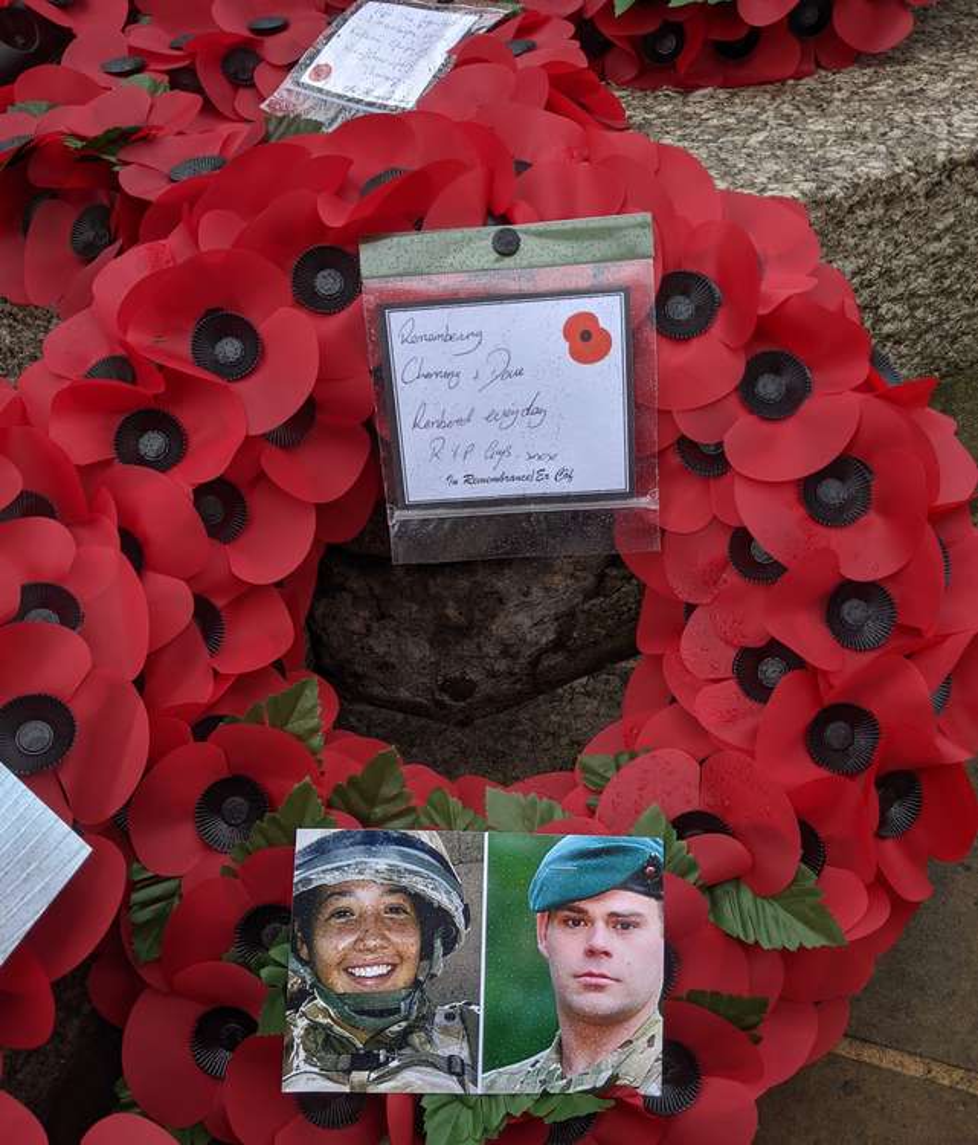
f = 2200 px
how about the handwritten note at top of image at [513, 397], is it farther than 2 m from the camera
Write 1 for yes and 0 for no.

0

